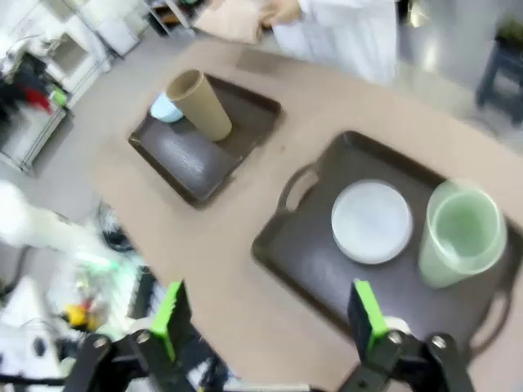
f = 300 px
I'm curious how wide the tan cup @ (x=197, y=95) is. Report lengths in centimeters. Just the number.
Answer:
6.8
